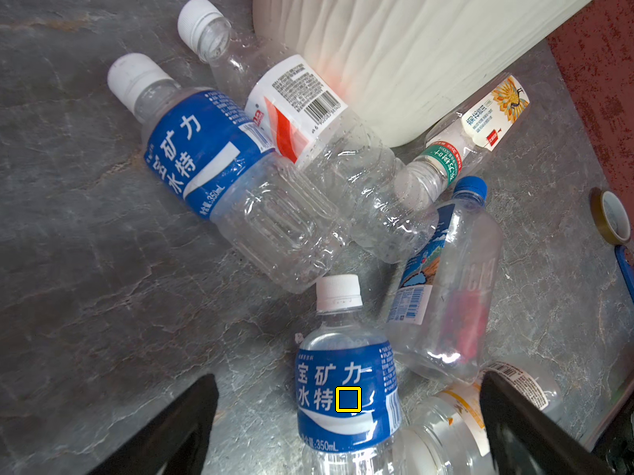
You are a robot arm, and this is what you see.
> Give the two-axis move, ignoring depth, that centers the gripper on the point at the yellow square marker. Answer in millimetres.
1 mm to the right; 49 mm down
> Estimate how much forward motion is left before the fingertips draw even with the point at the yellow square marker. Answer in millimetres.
30 mm
